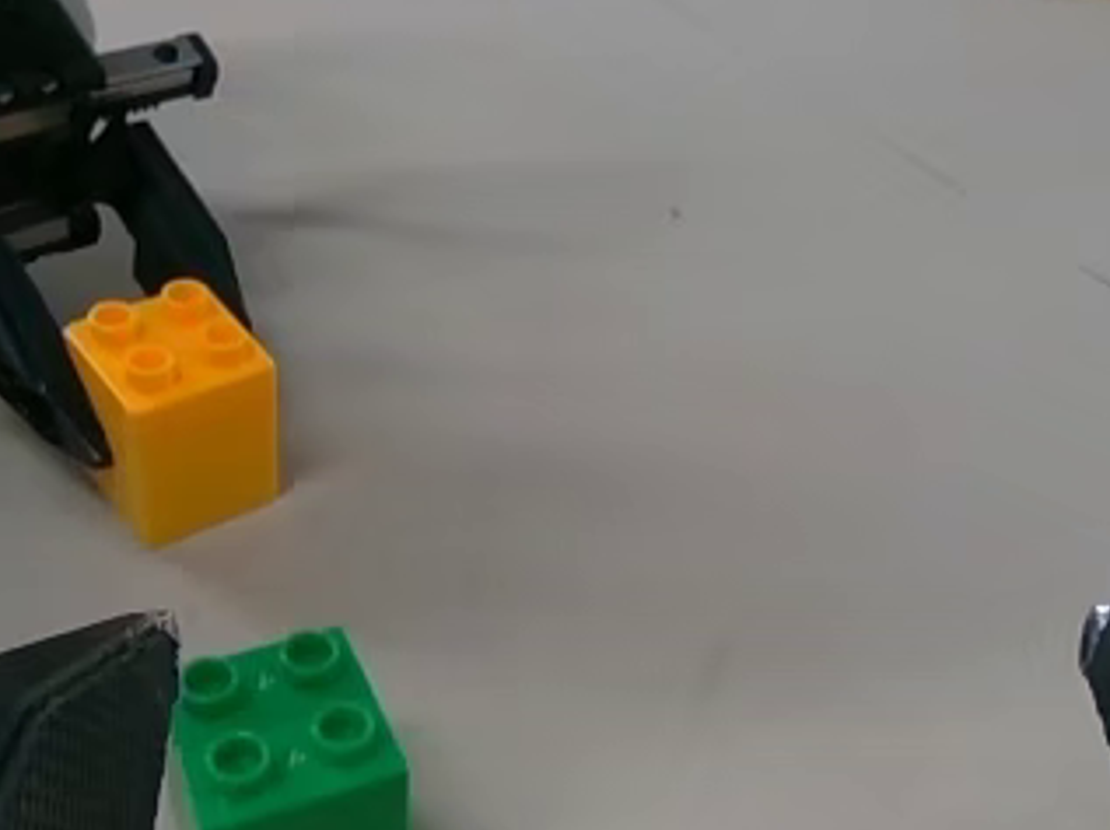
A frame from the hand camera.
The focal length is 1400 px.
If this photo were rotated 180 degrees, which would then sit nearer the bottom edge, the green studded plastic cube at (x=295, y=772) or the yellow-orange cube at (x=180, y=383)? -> the yellow-orange cube
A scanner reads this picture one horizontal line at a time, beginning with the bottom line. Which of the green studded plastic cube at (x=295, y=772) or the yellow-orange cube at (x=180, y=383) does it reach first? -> the green studded plastic cube
